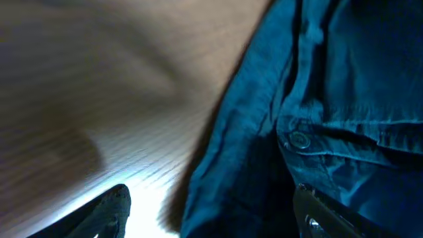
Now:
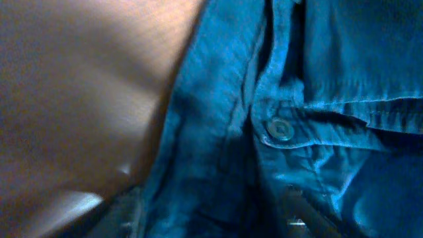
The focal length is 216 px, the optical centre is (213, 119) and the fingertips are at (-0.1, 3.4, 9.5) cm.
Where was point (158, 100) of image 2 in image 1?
[211, 111]
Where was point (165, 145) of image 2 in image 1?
[213, 144]
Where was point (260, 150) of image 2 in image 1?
[284, 154]
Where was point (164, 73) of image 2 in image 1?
[217, 91]
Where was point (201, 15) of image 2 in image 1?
[245, 53]
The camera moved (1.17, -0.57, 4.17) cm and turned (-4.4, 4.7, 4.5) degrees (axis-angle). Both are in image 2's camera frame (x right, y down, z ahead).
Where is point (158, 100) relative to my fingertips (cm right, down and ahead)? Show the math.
In image 1: (211, 111)
Lens distortion: small
Corrected for the turn = (211, 111) rotated by (4.4, -4.7, -4.5) degrees = (192, 95)
Disparity in x = 192 - 158 = 34 px
Pixels from centre = 192 - 213 = -21 px
Depth = (focal length · move right - pixels from centre · move ahead) / disparity = (216 · 1.17 - (-21) · 4.17) / 34 = (252.72 - (-87.57)) / 34 = 340.29 / 34 = 10.0 cm
Right of the camera = (x - centre x) · depth / focal length = (158 - 213) · 10.0 / 216 = -2.5 cm
Down from the camera = (y - centre y) · depth / focal length = (100 - 119) · 10.0 / 216 = -0.9 cm
Offset = (right, down, depth) - fingertips = (-2.5, -0.9, 10.0) - (-0.1, 3.4, 9.5) = (-2.4, -4.3, 0.5) cm
Between the fingers? no
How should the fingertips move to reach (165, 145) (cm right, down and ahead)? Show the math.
In image 1: (213, 144)
Lens distortion: small
Corrected for the turn = (213, 144) rotated by (4.4, -4.7, -4.5) degrees = (197, 128)
Disparity in x = 197 - 165 = 32 px
Pixels from centre = 197 - 213 = -16 px
Depth = (focal length · move right - pixels from centre · move ahead) / disparity = (216 · 1.17 - (-16) · 4.17) / 32 = (252.72 - (-66.72)) / 32 = 319.44 / 32 = 10.0 cm
Right of the camera = (x - centre x) · depth / focal length = (165 - 213) · 10.0 / 216 = -2.2 cm
Down from the camera = (y - centre y) · depth / focal length = (145 - 119) · 10.0 / 216 = 1.2 cm
Offset = (right, down, depth) - fingertips = (-2.2, 1.2, 10.0) - (-0.1, 3.4, 9.5) = (-2.1, -2.2, 0.5) cm
Between the fingers? maybe
